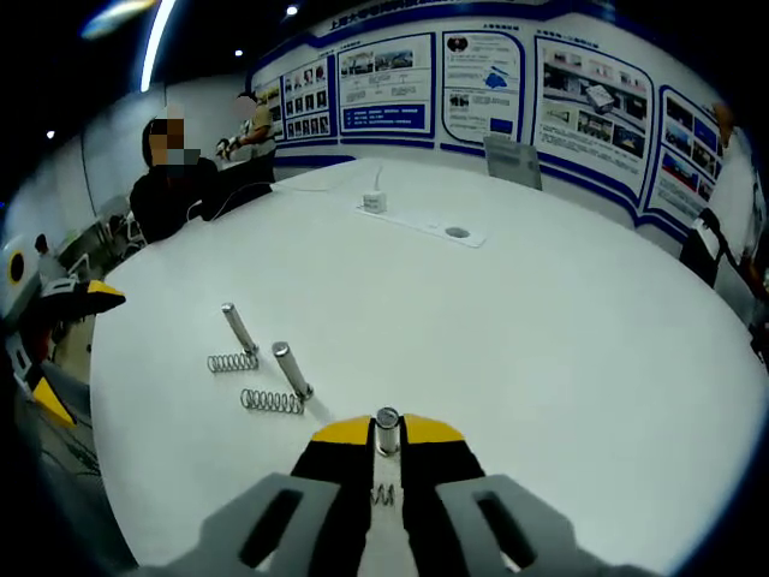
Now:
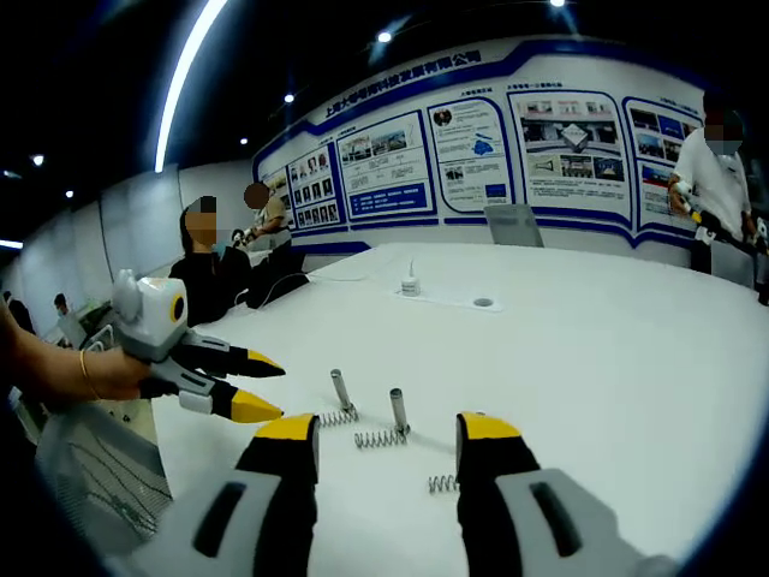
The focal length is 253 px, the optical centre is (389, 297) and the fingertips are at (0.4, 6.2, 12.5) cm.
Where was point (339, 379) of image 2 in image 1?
[232, 314]
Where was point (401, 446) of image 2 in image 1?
[297, 416]
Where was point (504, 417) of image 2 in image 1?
[446, 417]
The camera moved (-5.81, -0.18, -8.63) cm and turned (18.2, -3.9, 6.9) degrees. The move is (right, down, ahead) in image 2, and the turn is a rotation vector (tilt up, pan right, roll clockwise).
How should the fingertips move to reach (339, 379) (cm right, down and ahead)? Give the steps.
In image 1: (232, 314)
Lens distortion: too large to triangulate
Depth by eye ≈ 25.9 cm
Right of the camera ≈ -5.4 cm
Down from the camera ≈ 8.9 cm
From the fingertips = (right, down, depth) − fingertips = (-5.4, 8.9, 25.9) − (0.4, 6.2, 12.5) = (-5.8, 2.7, 13.4) cm
Between the fingers? no
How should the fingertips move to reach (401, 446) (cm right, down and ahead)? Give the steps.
In image 1: (297, 416)
Lens distortion: significant, but it mostly cancels in the depth
Corrected for the turn = (297, 416) rotated by (-18.2, 3.9, -6.9) degrees = (320, 544)
Disparity in y = 544 − 446 = 98 px
Pixels from centre = 544 − 297 = 247 px
Depth = (focal length × move down − pixels from centre × move ahead) / disparity = (253 × (-0.18) − 247 × (-8.63)) / 98 = (-45.54 − (-2131.61)) / 98 = 2086.07 / 98 = 21.3 cm
Right of the camera ≈ 1.2 cm
Down from the camera ≈ 14.4 cm
From the fingertips = (right, down, depth) − fingertips = (1.2, 14.4, 21.3) − (0.4, 6.2, 12.5) = (0.8, 8.2, 8.8) cm
Between the fingers? no
